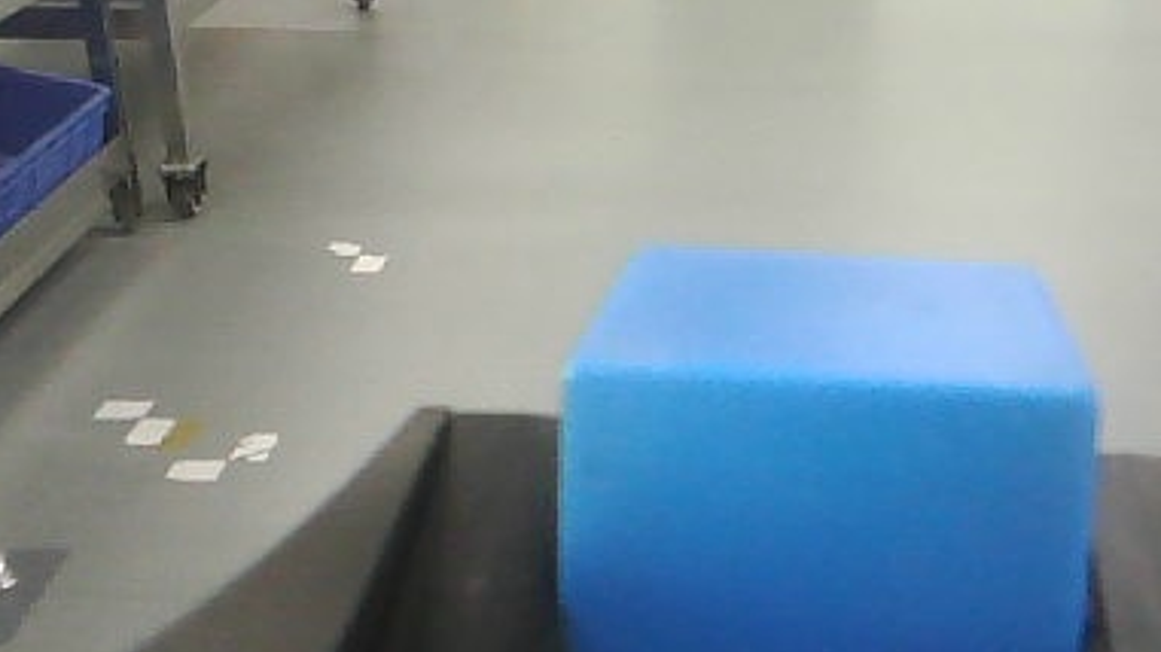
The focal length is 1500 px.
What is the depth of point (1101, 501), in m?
0.104
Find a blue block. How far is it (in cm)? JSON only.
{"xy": [827, 467], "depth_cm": 9.0}
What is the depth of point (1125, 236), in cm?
267.3
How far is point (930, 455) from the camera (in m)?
0.090
